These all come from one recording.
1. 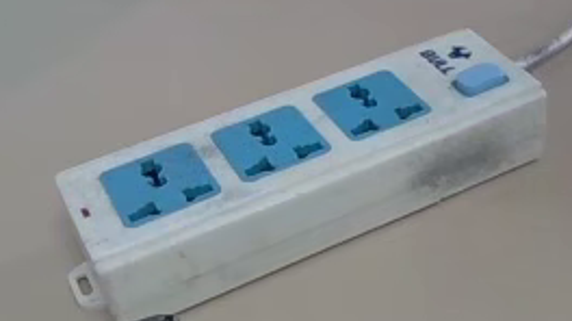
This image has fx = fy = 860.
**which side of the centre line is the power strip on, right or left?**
left

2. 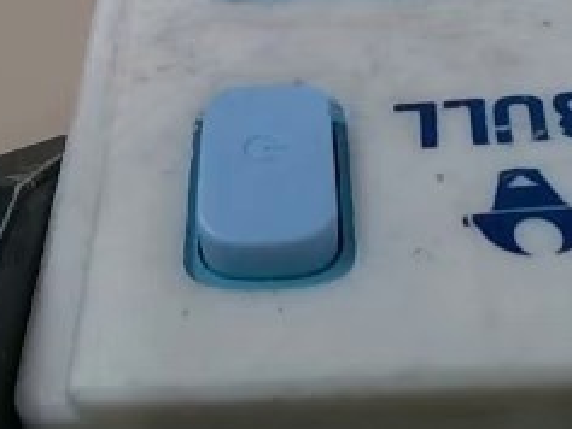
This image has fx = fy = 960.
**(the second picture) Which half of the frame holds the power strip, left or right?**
right

